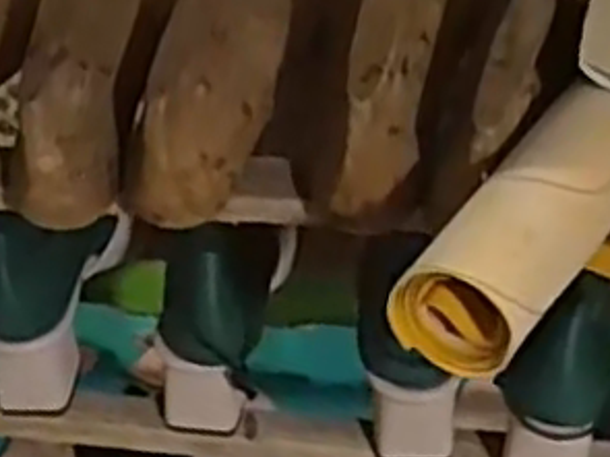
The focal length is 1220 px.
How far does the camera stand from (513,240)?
0.454 meters

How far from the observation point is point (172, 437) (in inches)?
29.72

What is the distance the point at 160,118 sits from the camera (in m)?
0.546

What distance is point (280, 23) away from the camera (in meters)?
0.654

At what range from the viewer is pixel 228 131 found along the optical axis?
586 millimetres

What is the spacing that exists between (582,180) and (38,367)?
1.281 ft

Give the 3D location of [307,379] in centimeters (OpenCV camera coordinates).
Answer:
(0.2, 13.3, 107.7)

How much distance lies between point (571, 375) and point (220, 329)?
7.54 inches

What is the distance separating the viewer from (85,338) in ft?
3.675

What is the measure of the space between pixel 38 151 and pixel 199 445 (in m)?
0.270

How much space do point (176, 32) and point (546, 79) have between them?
171 millimetres

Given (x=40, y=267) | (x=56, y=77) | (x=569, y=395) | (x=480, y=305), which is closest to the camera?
(x=480, y=305)

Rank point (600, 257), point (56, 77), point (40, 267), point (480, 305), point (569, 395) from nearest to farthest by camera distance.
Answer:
1. point (480, 305)
2. point (600, 257)
3. point (56, 77)
4. point (569, 395)
5. point (40, 267)

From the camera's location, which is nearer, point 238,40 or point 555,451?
point 238,40

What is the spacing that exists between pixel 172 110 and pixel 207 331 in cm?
17.3

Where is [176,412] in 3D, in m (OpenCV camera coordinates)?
(-0.078, 0.111, 0.735)

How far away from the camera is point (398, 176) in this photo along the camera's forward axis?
56.2 cm

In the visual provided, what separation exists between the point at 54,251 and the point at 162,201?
0.179m

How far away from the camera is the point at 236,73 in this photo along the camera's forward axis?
600 mm

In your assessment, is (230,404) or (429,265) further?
(230,404)

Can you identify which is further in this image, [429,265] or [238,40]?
[238,40]

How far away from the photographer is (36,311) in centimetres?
71.9

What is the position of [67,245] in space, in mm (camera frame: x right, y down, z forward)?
(-143, 10, 728)
